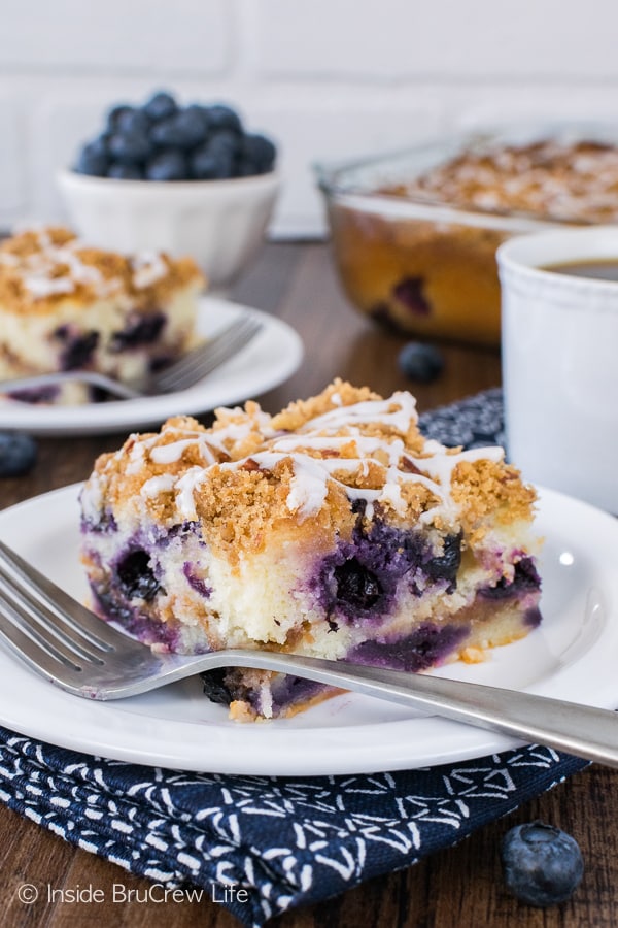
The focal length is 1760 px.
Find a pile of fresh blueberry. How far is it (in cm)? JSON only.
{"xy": [175, 144], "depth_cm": 82.7}
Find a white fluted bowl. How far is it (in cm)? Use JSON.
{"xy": [175, 218], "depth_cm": 82.7}
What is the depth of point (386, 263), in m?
0.79
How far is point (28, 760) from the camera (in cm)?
46.9
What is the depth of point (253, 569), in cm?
48.9
